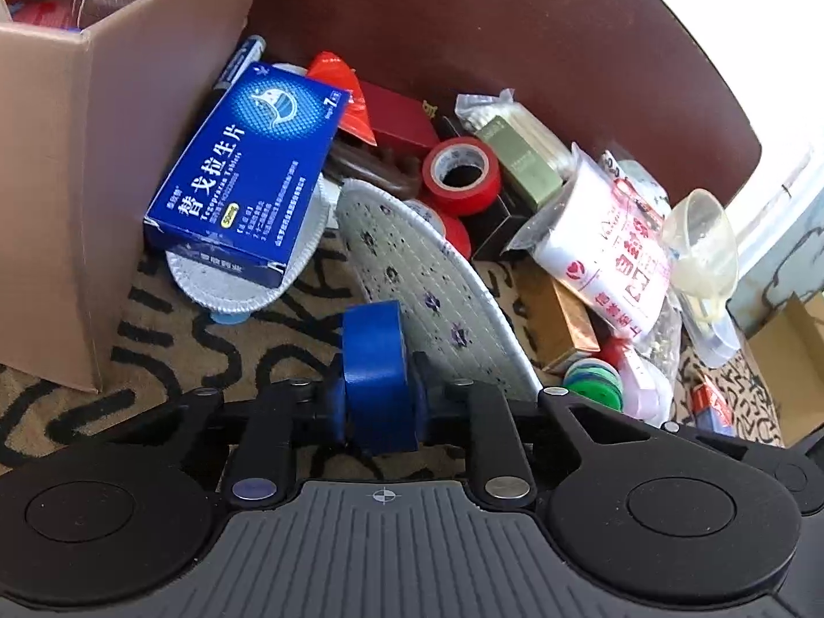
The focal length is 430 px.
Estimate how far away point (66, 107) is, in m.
0.049
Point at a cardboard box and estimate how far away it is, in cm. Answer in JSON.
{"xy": [41, 140], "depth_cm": 5.2}
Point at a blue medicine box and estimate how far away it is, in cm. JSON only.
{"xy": [230, 205], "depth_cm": 15.1}
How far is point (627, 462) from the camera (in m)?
0.060
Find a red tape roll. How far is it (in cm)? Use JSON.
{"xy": [473, 198], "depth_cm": 24.4}
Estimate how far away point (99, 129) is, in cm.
6.4
